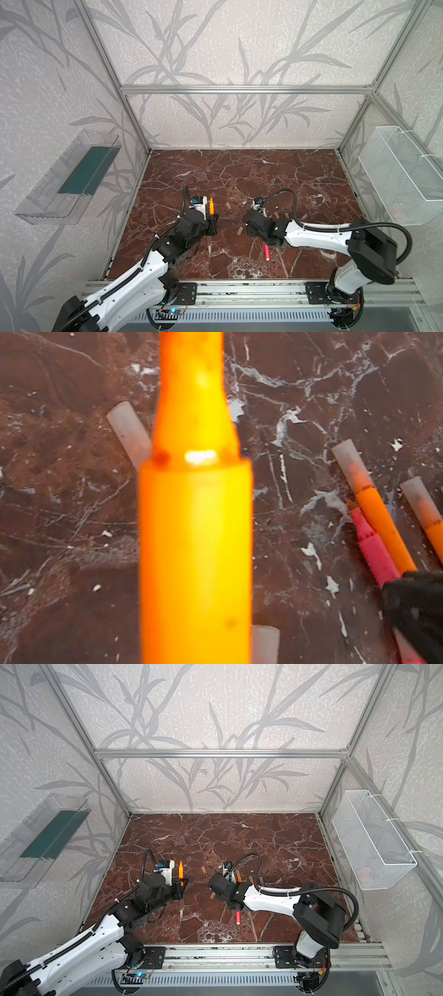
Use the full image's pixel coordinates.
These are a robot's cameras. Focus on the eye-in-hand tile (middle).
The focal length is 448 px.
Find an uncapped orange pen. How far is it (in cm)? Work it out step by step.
Position in the image: (194, 538)
Endpoints: (138, 537), (252, 537)
Apparent size = 252 − 138 = 114 px
Real size ≈ 1.5 cm
Distance from the camera = focal length × real size ÷ apparent size = 448 × 1.5 ÷ 114 = 5.9 cm
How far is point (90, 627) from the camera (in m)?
0.21
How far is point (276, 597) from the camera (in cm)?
26.4
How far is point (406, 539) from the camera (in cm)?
33.3
